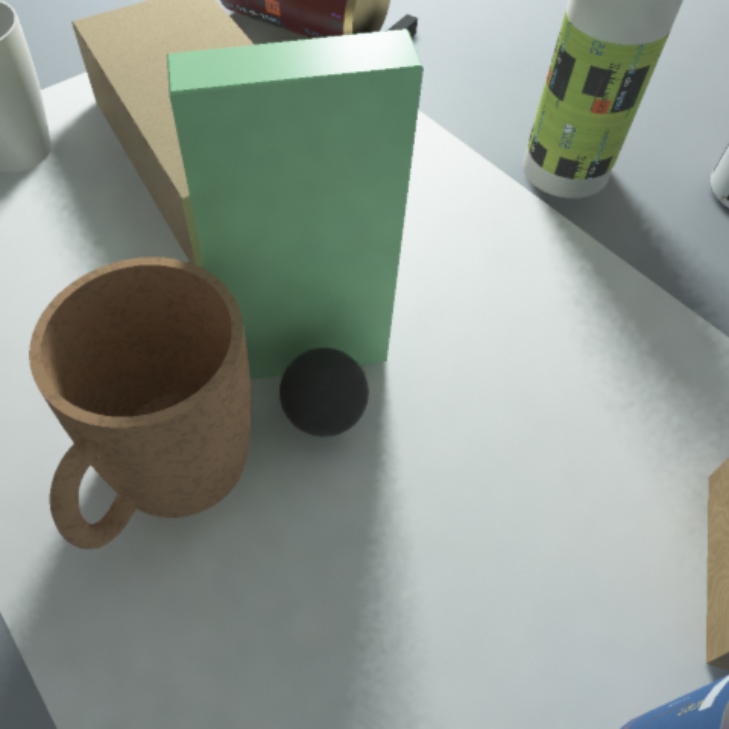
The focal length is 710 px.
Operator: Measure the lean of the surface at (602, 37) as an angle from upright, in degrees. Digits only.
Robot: 1
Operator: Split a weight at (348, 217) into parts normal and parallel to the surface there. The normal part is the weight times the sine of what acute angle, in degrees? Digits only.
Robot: 0
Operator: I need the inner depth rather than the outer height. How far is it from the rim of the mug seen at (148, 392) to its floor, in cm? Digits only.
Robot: 9
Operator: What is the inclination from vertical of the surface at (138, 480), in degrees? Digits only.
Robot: 3
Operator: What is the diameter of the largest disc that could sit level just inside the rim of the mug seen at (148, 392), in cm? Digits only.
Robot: 7
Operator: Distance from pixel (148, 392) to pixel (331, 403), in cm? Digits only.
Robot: 10
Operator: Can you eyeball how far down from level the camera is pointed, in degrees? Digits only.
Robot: 55
